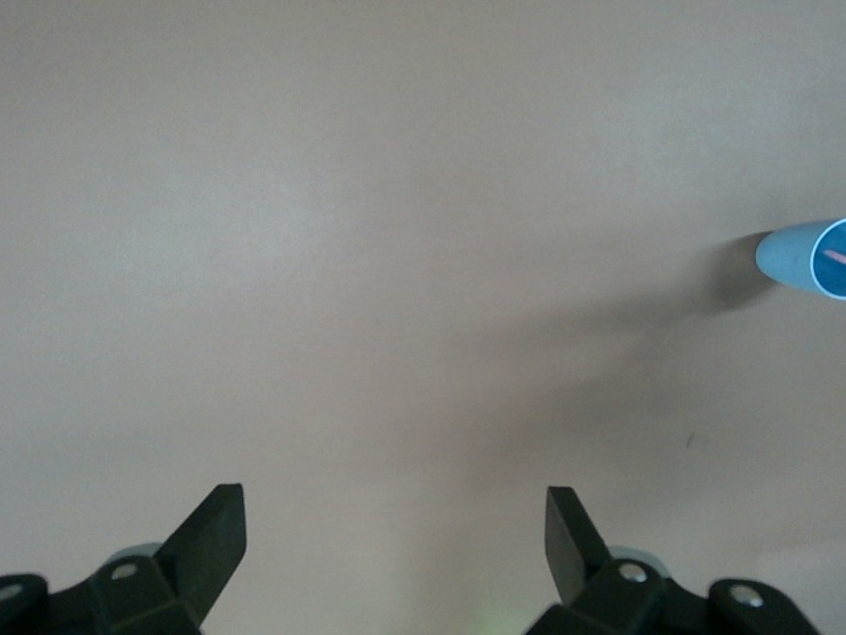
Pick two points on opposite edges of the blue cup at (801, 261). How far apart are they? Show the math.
True size ≈ 6.6 cm
Edge pixels: (801, 225), (801, 289)
Size in the image = 289 - 225 = 64 px
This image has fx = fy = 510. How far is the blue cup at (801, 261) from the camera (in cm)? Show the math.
Depth = focal length · true size / size in the image = 510 · 6.6 / 64 = 52.6 cm
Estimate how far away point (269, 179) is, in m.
0.57
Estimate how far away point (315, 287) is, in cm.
59.6
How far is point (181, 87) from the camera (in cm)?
55.8
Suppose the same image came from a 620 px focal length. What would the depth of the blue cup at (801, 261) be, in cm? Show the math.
Depth = focal length · true size / size in the image = 620 · 6.6 / 64 = 63.9 cm
